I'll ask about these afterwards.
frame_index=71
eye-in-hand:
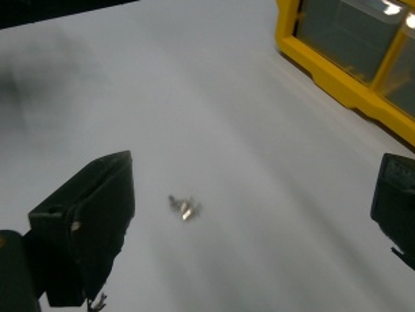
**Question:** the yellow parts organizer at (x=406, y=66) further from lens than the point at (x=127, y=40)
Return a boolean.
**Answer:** false

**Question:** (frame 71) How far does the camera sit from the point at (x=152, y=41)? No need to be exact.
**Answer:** 39 centimetres

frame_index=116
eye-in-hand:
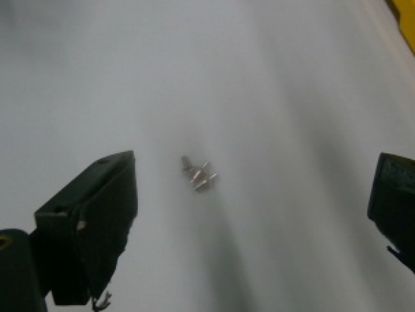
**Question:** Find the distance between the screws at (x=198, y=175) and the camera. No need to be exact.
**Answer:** 19 centimetres

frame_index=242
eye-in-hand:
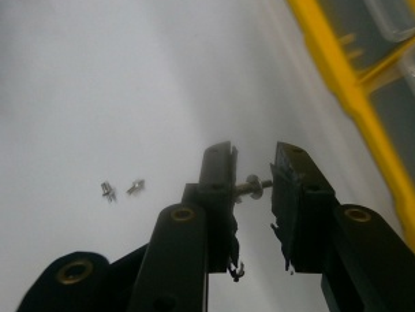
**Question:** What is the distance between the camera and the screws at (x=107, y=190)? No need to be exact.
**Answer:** 25 centimetres

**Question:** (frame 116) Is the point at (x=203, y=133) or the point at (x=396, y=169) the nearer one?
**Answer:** the point at (x=396, y=169)

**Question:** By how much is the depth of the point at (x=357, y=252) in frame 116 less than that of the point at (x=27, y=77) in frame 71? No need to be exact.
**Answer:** 16 centimetres

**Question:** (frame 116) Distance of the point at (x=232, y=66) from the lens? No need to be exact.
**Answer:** 22 centimetres

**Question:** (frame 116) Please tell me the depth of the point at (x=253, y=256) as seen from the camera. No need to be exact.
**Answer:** 18 centimetres

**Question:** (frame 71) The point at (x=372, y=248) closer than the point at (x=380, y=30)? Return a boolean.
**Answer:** true

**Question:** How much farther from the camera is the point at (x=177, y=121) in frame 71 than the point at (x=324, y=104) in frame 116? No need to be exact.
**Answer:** 8 centimetres

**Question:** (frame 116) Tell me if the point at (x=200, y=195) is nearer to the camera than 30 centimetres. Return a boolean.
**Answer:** true

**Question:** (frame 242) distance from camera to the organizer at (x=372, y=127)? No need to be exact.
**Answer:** 23 centimetres

